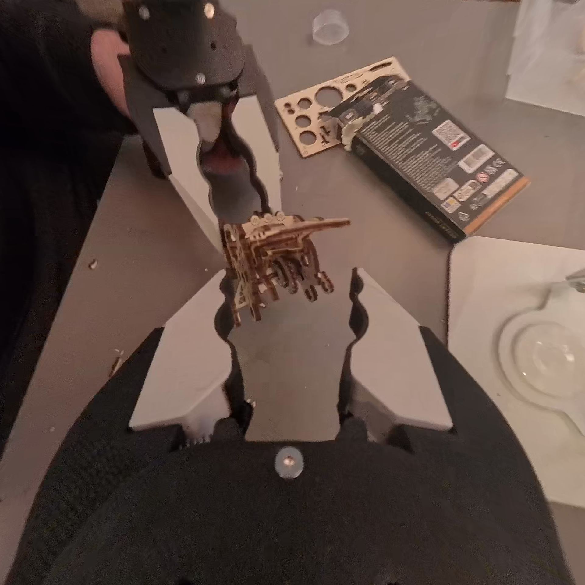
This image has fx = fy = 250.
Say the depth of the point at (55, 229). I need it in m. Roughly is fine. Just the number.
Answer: 0.27
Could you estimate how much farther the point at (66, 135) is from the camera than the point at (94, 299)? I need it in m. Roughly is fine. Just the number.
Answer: 0.05
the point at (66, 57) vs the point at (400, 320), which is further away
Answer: point at (66, 57)
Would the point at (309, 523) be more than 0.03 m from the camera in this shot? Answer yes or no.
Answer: yes
